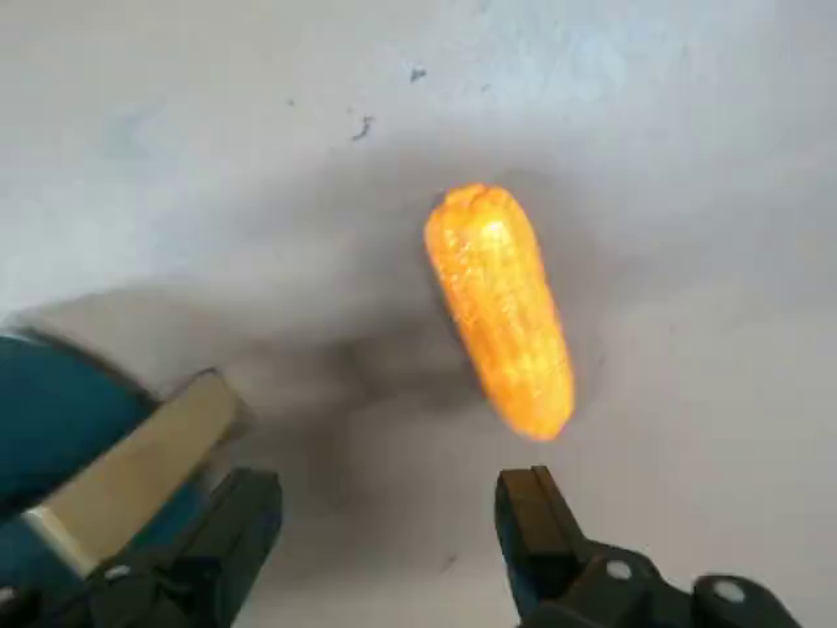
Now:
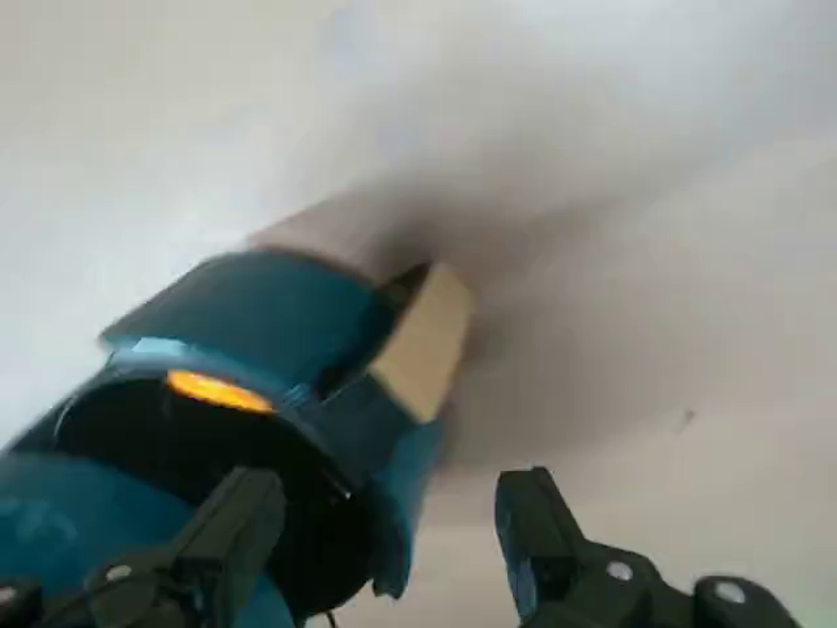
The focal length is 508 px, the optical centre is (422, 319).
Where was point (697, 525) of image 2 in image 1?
out of view
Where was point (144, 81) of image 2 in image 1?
out of view
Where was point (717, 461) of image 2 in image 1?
[476, 609]
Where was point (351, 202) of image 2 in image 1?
[127, 301]
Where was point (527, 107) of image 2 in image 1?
[305, 248]
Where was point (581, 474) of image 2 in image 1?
[347, 608]
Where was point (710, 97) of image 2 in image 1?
hidden
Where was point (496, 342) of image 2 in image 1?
[266, 464]
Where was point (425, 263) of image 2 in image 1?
[199, 375]
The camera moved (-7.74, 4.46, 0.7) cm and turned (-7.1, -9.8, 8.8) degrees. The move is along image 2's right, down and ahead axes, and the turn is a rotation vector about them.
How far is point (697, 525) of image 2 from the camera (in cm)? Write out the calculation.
Same point in image 1: out of view, so can't triangulate
Depth by eye ≈ 36.5 cm
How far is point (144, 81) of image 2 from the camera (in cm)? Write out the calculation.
Same point in image 1: out of view, so can't triangulate
Depth by eye ≈ 29.2 cm
